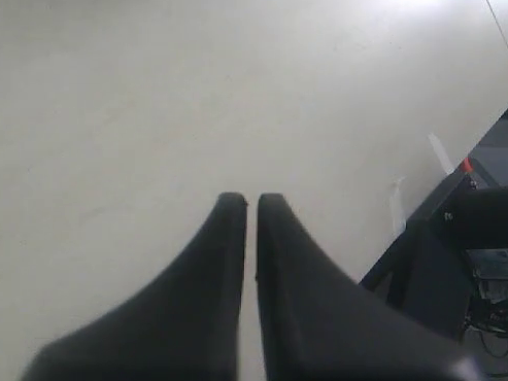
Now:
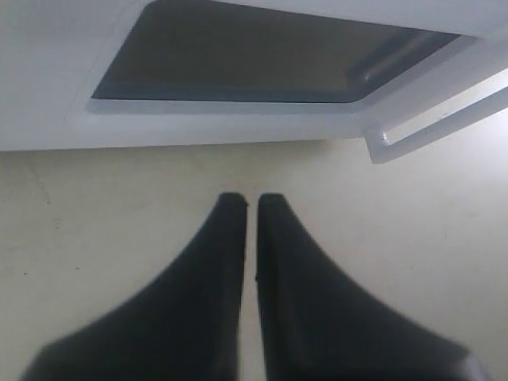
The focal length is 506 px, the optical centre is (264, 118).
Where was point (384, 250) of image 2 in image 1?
[274, 84]
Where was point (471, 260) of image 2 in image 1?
[357, 88]
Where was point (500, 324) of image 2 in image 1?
[382, 144]
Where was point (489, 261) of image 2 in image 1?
[374, 88]
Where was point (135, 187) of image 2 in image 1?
out of view
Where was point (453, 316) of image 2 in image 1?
[340, 140]
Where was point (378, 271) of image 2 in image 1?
[268, 104]
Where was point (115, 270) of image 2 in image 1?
out of view
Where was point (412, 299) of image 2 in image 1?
[301, 127]
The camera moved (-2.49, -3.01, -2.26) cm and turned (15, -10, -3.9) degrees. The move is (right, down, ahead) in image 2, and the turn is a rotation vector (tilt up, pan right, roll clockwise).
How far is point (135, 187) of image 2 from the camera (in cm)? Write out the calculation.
In image 1: out of view, so can't triangulate
Estimated depth ≈ 38.9 cm
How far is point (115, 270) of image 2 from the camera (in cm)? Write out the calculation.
In image 1: out of view, so can't triangulate
Estimated depth ≈ 35.7 cm
